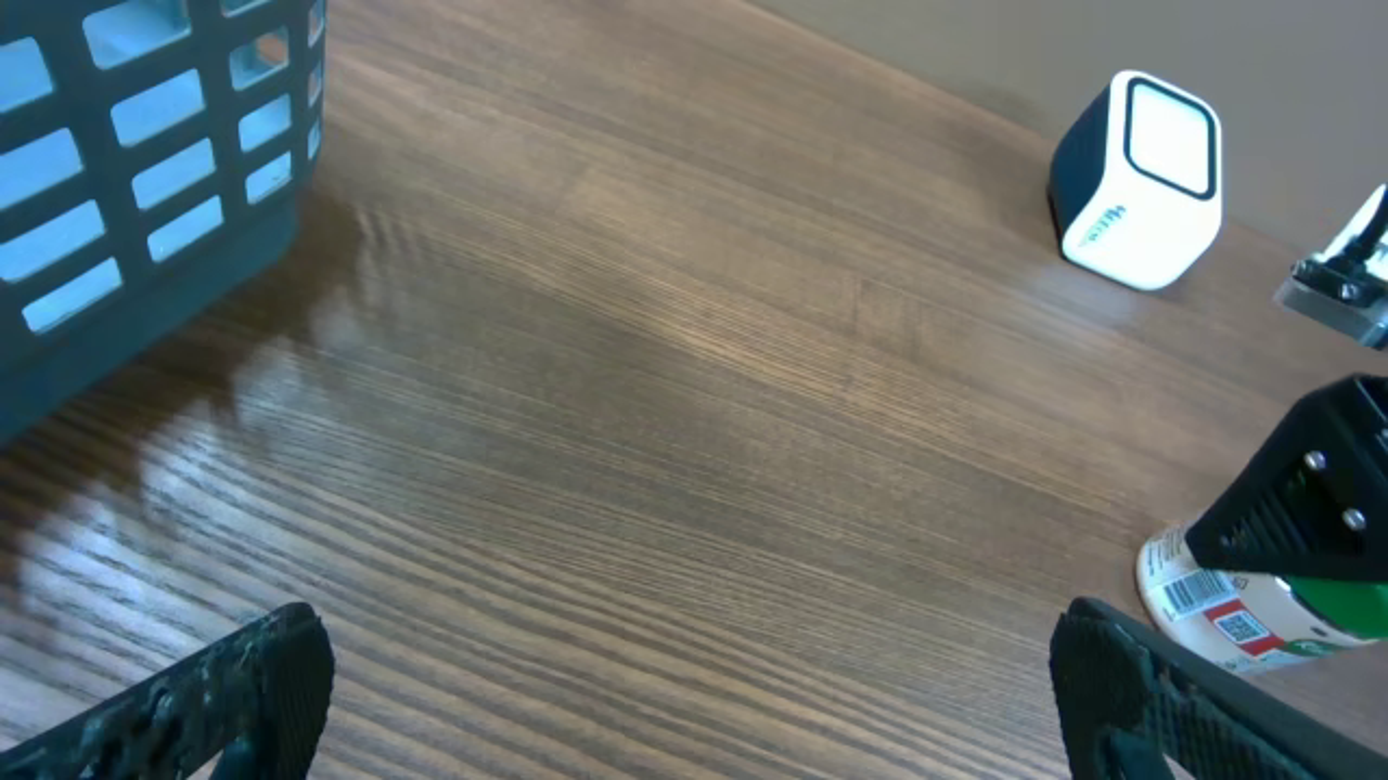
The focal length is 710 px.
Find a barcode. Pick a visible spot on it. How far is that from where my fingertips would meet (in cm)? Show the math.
Where the fingertips would meet: pixel (688, 640), depth ≈ 9.5 cm
Barcode: pixel (1202, 588), depth ≈ 29.4 cm
Forward = object depth - fingertip depth = 29.4 - 9.5 = 19.9 cm
Right of the fingertips ≈ 21.5 cm
Down from the fingertips ≈ 4.9 cm
Total distance = √(forward² + right² + down²) = √(19.9² + 21.5² + 4.9²) = 29.7 cm
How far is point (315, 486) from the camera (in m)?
0.233
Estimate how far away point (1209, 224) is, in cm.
44.7
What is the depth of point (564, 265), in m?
0.327
